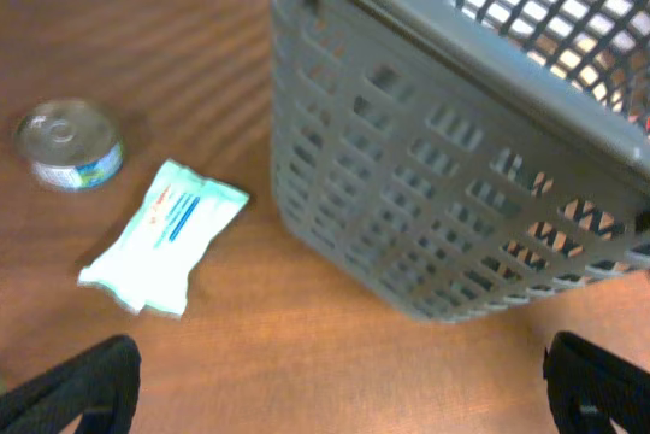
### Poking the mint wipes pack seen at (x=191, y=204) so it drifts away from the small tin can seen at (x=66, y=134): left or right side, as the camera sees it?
left

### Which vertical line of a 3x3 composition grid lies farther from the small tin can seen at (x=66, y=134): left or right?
right

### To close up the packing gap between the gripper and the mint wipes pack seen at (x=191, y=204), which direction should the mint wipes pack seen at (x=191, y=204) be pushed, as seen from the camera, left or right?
right

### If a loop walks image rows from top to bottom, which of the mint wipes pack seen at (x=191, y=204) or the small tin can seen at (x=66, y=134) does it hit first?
the small tin can

